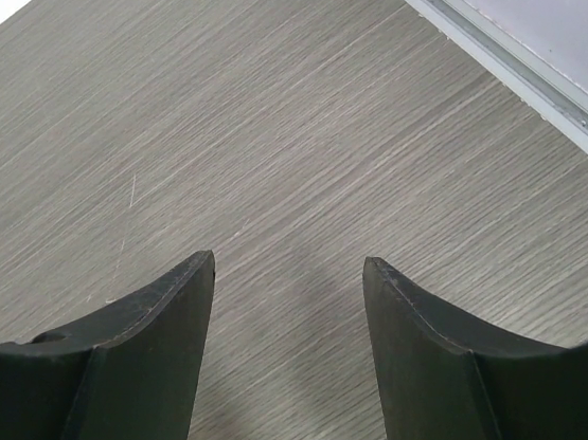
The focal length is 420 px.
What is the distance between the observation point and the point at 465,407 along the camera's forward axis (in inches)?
2.46

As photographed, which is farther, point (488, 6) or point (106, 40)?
point (106, 40)

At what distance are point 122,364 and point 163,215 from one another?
0.741 feet

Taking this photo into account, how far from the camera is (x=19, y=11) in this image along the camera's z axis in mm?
456

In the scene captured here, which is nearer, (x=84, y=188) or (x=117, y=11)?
(x=84, y=188)

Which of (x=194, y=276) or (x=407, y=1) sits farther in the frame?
(x=407, y=1)

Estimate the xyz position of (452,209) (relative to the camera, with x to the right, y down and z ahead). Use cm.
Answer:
(8.7, -0.6, 22.7)

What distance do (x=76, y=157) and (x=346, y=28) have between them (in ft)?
0.777

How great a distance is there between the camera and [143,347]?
0.082m

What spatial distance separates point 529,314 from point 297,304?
0.117 meters

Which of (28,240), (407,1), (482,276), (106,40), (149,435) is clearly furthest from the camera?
(106,40)

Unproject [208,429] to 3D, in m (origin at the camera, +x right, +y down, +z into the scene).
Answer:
(-0.047, 0.114, 0.225)

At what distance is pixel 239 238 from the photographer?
0.859ft

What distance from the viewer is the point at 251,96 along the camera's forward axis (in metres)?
0.302

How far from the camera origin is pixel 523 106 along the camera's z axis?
0.774 ft

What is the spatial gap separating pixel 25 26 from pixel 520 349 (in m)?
0.544

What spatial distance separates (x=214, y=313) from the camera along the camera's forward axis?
249 mm

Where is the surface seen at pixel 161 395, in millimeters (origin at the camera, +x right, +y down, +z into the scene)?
(-30, 40, 93)

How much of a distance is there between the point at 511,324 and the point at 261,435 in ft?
0.452

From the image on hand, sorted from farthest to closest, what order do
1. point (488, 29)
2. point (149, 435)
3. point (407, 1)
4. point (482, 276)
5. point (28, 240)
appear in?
point (28, 240), point (407, 1), point (488, 29), point (482, 276), point (149, 435)

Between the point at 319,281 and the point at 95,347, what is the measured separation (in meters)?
0.176

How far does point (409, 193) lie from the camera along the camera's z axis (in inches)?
9.38

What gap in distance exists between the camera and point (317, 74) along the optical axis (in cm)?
29.1
